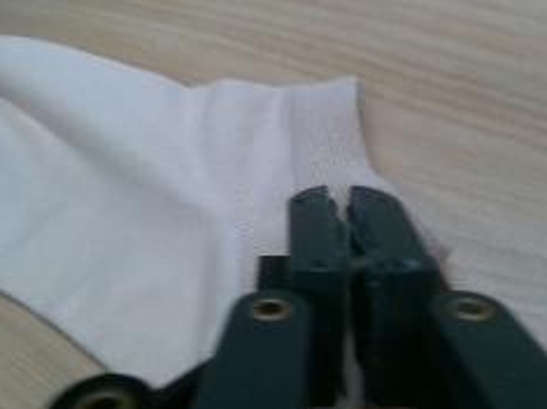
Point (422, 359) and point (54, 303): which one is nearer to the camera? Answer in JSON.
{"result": "point (422, 359)"}
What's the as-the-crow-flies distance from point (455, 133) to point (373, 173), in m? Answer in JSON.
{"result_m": 0.025}
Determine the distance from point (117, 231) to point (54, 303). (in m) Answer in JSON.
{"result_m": 0.024}
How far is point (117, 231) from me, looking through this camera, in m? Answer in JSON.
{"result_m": 0.122}
